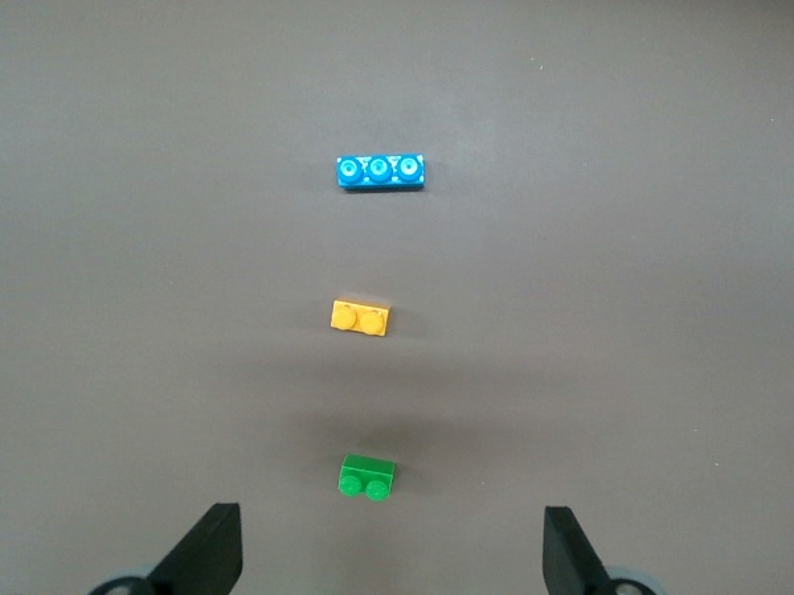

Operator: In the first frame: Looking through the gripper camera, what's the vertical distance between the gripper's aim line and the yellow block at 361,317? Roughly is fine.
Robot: up by 32mm
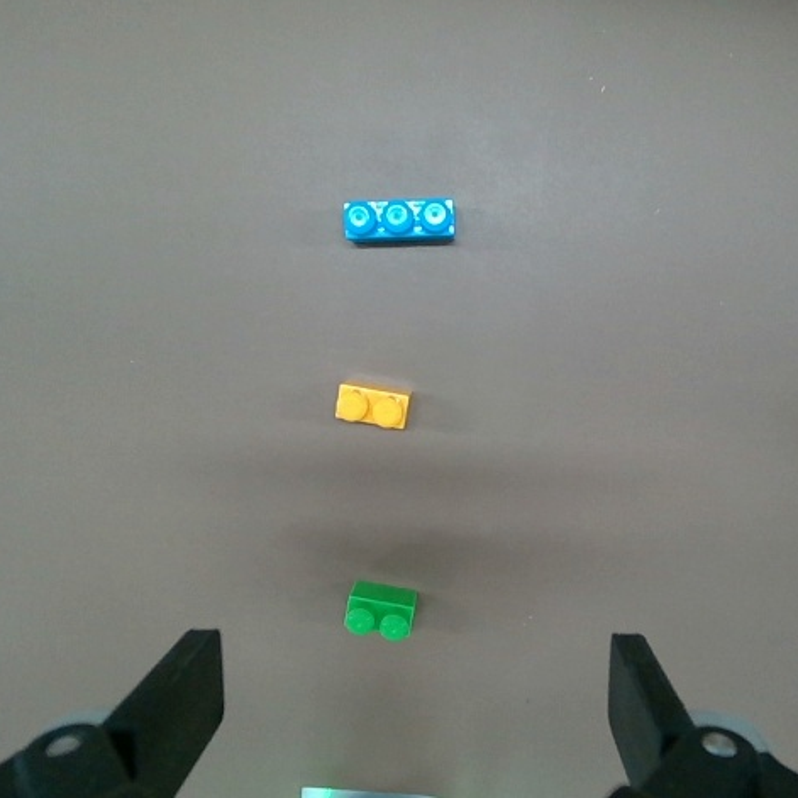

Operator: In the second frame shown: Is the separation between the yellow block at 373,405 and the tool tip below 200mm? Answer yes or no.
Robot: no
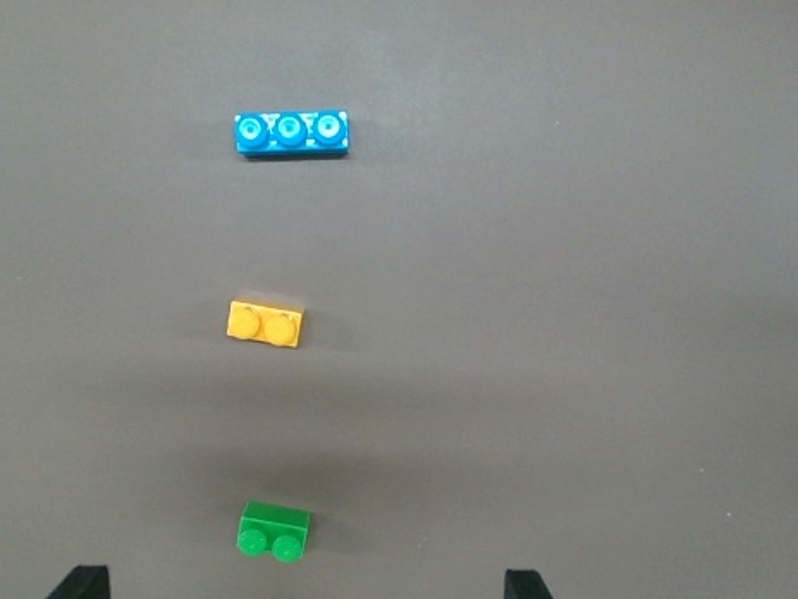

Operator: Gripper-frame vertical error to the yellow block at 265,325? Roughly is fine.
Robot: up by 30mm
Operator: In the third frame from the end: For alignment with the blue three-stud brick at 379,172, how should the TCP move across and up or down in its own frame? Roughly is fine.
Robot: left by 42mm; up by 189mm
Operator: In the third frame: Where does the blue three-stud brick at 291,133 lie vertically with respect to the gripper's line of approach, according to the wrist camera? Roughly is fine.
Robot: up by 190mm
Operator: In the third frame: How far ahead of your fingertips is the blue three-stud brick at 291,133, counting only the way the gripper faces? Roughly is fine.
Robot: 401mm
